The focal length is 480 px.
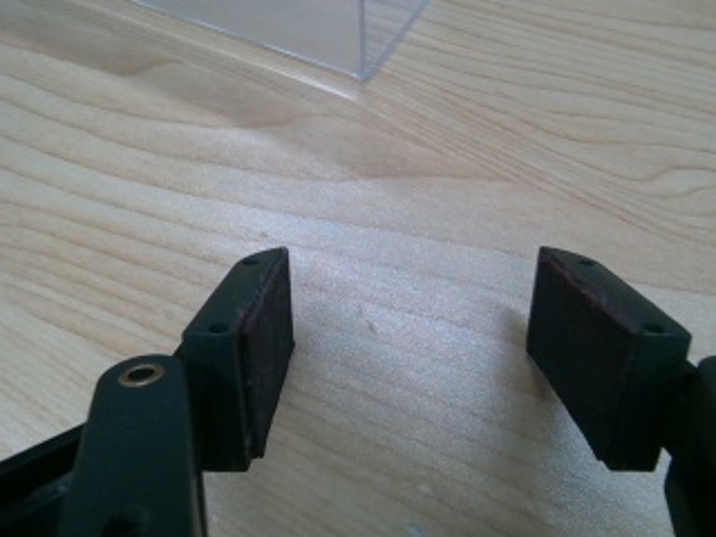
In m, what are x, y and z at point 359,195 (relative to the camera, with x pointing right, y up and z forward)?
(0.000, 0.019, 0.127)

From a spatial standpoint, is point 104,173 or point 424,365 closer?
point 424,365

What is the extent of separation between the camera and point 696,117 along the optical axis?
0.138m

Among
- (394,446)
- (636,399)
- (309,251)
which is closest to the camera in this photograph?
(636,399)

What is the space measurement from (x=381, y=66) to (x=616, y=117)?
7.2cm

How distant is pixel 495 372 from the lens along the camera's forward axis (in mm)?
104

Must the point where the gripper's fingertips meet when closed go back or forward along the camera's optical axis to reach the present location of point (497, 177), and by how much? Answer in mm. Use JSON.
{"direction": "forward", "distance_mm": 19}

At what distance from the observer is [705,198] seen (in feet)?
0.409

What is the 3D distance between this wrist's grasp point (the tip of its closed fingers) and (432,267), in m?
0.010

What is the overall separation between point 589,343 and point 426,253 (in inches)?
2.02

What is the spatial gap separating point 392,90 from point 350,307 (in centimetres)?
7.2

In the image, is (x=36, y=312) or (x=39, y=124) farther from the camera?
(x=39, y=124)

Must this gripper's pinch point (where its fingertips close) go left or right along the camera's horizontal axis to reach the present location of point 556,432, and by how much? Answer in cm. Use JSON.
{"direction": "right", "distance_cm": 2.9}

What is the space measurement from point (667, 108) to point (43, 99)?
7.38 inches

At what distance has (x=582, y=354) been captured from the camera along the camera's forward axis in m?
0.075

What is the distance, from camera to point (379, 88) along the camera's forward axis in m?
0.146

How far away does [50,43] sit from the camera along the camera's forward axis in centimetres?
15.9

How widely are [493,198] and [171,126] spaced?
3.68 inches

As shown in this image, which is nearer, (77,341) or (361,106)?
(77,341)

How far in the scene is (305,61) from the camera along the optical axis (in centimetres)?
15.2

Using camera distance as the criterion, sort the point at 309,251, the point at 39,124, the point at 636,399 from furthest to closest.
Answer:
the point at 39,124 > the point at 309,251 > the point at 636,399

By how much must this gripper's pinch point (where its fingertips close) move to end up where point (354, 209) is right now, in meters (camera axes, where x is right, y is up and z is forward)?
(-0.012, 0.019, 0.015)

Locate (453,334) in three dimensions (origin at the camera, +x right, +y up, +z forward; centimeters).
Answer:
(2.1, -1.5, 10.8)

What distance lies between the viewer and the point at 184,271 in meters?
0.118

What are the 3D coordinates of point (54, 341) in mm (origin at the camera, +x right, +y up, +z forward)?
(-69, -17, 110)

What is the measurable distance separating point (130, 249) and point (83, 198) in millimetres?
23

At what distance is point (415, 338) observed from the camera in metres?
0.108
